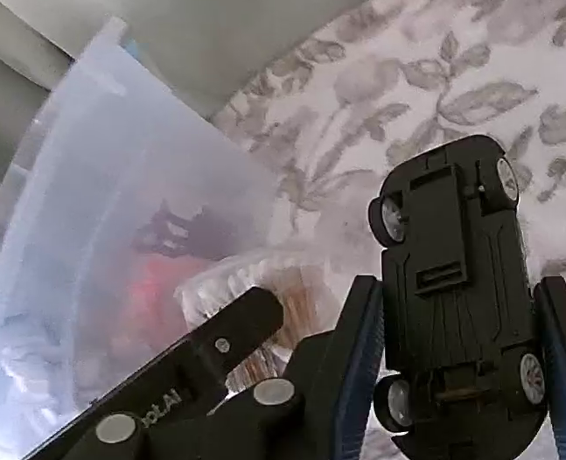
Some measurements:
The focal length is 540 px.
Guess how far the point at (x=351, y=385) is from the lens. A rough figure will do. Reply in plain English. The camera is 4 inches from the point at (x=351, y=385).
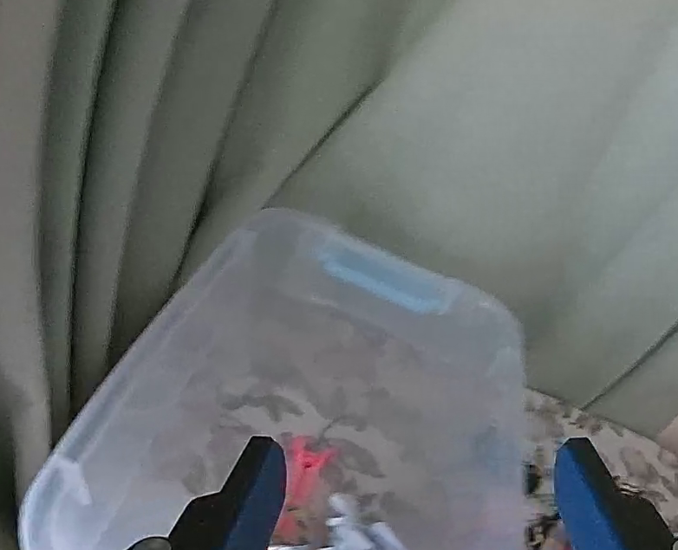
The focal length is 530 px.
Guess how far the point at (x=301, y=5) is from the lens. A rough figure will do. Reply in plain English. The camera is 14 inches from the point at (x=301, y=5).
